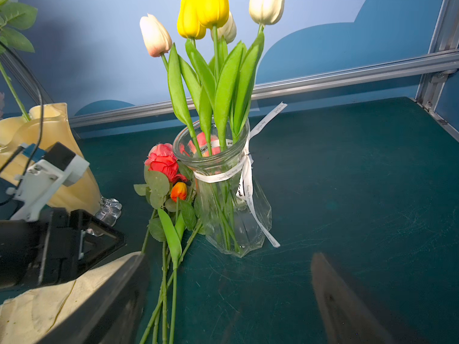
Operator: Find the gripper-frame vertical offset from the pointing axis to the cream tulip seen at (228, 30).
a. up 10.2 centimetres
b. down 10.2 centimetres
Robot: a
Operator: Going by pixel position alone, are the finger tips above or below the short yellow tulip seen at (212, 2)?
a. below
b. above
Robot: a
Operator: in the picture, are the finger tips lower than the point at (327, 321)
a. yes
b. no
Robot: b
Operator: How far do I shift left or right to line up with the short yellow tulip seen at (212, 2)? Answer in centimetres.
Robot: left 1.6 centimetres
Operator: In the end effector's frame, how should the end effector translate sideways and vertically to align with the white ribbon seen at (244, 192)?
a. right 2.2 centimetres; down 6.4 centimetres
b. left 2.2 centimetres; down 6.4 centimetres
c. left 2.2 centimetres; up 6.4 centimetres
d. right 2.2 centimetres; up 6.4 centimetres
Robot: a
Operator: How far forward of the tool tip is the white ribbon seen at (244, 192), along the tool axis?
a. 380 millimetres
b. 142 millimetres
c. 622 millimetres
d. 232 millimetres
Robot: b
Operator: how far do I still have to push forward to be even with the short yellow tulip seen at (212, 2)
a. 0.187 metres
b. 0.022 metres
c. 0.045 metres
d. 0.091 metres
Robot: a
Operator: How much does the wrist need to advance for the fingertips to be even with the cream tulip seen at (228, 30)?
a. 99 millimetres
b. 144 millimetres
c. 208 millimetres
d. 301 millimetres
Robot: c
